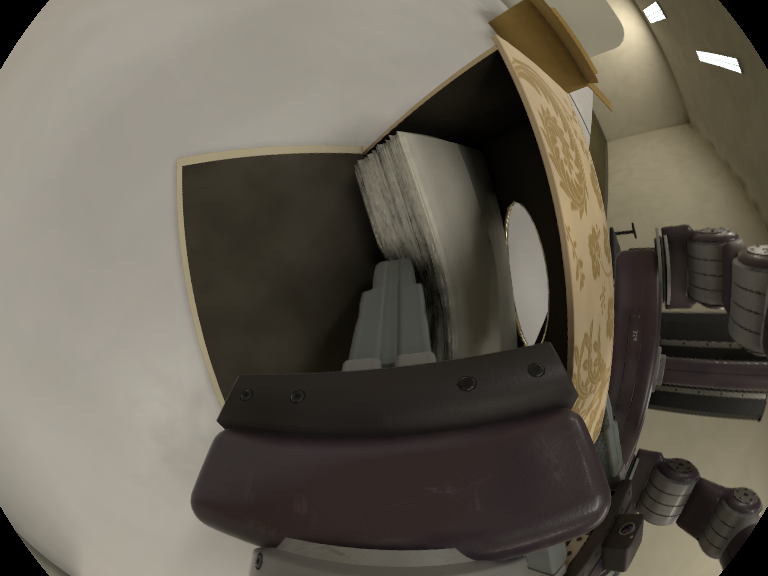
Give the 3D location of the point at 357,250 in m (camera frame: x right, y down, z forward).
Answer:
(-0.017, -0.024, 0.170)

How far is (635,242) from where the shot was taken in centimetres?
234.9

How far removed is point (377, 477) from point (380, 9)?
1.265 feet

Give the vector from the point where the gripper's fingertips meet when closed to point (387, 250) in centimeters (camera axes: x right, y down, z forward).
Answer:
(-0.6, -1.8, 0.3)

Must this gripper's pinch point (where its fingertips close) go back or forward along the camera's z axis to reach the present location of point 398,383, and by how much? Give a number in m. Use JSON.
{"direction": "back", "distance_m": 0.091}

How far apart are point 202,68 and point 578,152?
241mm

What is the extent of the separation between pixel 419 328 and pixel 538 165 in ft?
0.446

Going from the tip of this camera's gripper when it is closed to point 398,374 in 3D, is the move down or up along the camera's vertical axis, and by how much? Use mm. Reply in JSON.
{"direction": "down", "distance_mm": 26}

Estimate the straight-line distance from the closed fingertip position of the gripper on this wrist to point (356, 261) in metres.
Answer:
0.033

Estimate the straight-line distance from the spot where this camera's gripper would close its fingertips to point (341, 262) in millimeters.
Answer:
38

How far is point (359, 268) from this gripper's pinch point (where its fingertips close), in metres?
0.031

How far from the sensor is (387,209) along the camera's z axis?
5.67 inches

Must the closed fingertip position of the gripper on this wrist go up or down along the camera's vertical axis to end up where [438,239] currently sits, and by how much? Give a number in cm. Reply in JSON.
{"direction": "up", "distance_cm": 2.0}

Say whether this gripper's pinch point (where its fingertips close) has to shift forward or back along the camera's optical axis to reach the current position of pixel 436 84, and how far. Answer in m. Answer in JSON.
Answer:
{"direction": "forward", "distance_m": 0.066}

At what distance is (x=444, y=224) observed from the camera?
5.10 inches

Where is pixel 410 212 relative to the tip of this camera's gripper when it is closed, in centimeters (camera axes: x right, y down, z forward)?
(0.6, -3.5, -2.0)

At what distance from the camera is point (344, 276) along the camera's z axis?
166mm

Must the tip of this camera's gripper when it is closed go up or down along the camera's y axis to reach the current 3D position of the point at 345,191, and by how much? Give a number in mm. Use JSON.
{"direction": "up", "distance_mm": 60}

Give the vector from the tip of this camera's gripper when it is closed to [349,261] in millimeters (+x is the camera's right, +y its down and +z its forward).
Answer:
(-30, -13, 14)

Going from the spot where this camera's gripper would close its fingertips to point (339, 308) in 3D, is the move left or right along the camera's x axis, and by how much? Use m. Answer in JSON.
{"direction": "left", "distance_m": 0.035}
